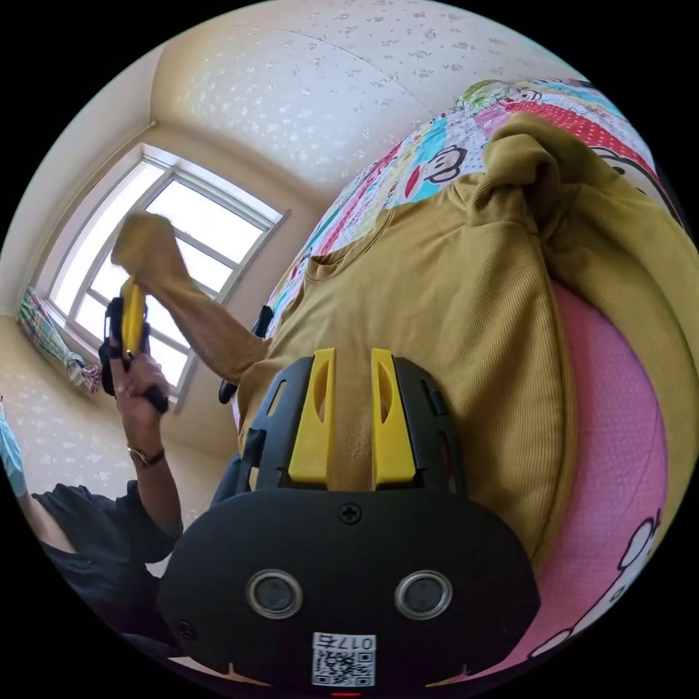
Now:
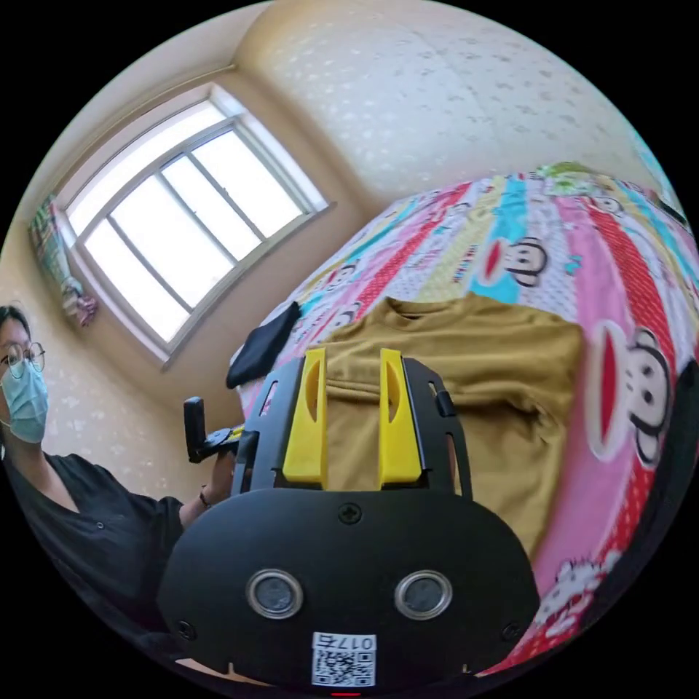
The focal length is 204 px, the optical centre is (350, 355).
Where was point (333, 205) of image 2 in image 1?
[287, 213]
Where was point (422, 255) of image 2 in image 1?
[356, 213]
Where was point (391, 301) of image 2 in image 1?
[316, 258]
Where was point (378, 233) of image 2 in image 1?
[328, 219]
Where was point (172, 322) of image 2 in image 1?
[175, 367]
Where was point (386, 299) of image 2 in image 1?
[313, 258]
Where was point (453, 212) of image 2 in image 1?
[384, 169]
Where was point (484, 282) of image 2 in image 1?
[404, 200]
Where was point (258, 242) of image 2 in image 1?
[230, 270]
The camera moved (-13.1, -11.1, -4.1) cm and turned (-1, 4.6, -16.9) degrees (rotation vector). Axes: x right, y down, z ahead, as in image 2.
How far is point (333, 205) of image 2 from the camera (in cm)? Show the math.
Match in image 1: (287, 213)
Lens distortion: too large to triangulate
Estimated depth ≈ 161.4 cm
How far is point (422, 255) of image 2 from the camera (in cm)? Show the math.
Match in image 1: (356, 213)
Lens distortion: too large to triangulate
Estimated depth ≈ 59.7 cm
